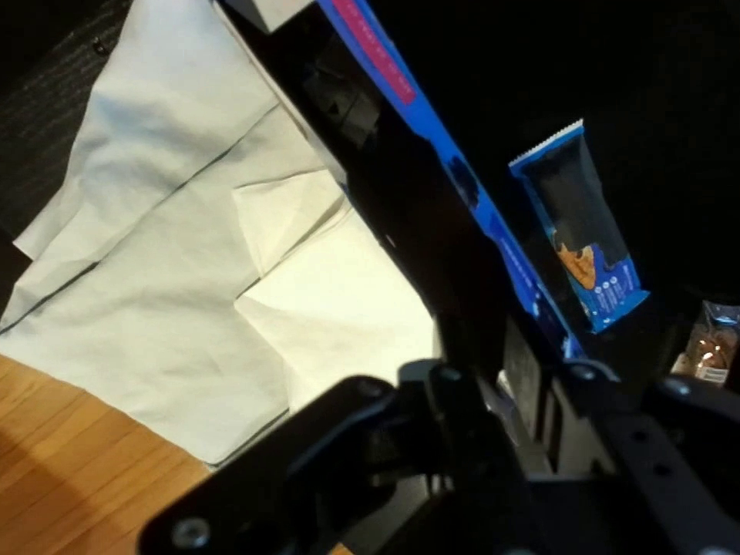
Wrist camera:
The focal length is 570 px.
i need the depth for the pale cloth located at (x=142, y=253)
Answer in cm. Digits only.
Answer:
33.1
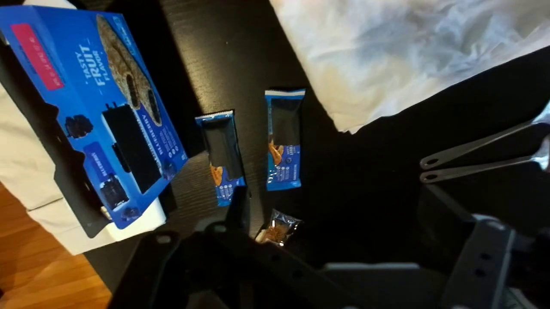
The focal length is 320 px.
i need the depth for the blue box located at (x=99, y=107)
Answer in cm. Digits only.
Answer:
29.3
